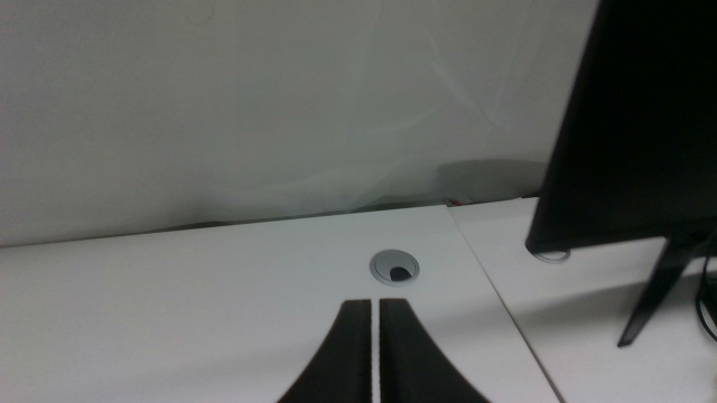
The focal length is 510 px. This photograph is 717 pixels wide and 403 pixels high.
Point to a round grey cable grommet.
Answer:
[394,266]

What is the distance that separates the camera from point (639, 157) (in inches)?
15.36

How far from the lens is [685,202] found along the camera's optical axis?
439mm

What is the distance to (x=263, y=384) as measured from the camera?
43.2cm

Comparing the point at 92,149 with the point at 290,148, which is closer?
the point at 92,149

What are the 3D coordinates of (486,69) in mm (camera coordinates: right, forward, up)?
(151, 599, 154)

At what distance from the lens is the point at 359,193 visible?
0.657 m

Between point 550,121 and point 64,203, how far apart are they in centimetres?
59.7

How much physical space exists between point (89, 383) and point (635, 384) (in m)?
0.479

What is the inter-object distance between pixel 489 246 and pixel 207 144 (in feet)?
1.113

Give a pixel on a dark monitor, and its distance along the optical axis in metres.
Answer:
(639, 123), 0.371 metres

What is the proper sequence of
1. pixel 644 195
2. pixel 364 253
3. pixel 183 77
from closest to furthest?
pixel 644 195 → pixel 183 77 → pixel 364 253

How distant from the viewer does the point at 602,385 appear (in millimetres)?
461

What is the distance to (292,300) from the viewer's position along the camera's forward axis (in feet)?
1.662

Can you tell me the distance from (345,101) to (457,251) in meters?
0.214

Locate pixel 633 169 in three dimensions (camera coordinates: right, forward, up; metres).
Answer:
(0.213, 0.395, 0.024)

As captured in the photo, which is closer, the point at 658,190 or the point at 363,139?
the point at 658,190

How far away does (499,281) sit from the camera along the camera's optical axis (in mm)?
553

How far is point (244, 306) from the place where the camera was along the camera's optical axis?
497 mm
